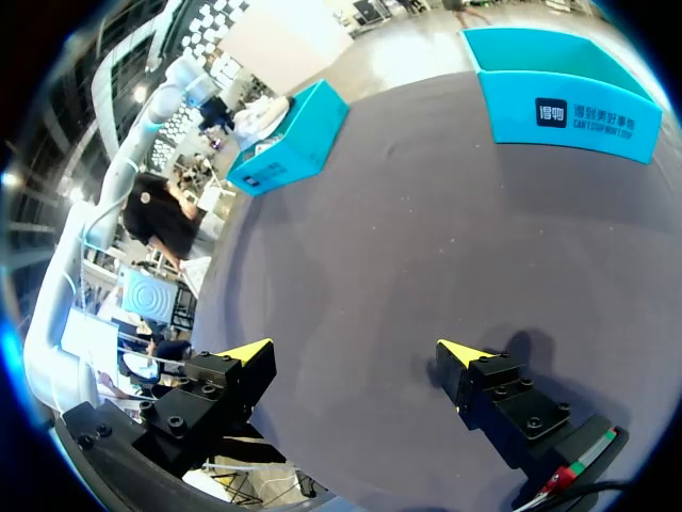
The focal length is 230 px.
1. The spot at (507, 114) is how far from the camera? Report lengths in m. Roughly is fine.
0.23 meters.
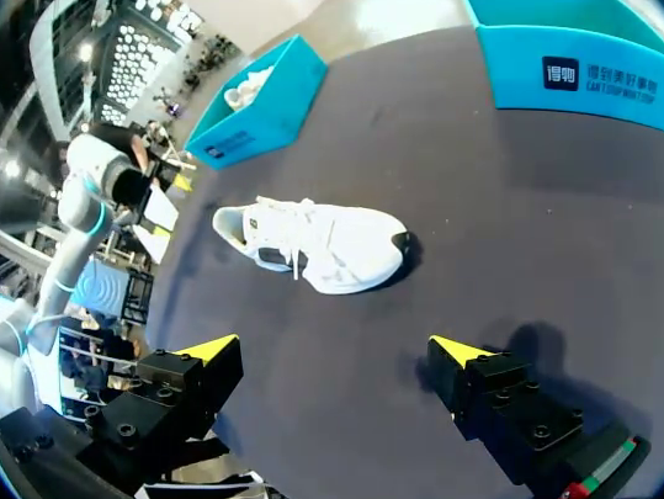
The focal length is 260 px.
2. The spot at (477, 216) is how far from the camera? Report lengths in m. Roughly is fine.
0.27 meters.
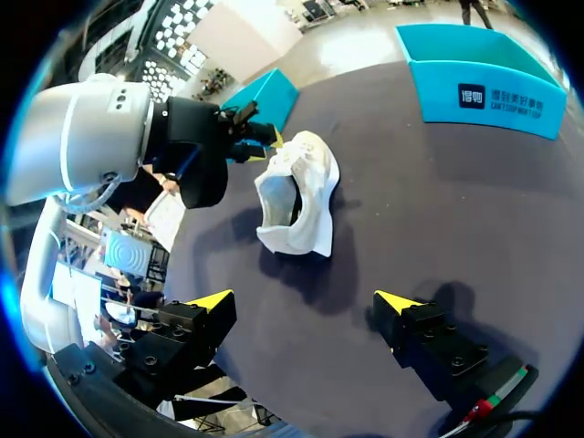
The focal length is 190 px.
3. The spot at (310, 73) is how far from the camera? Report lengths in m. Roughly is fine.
2.47 meters.
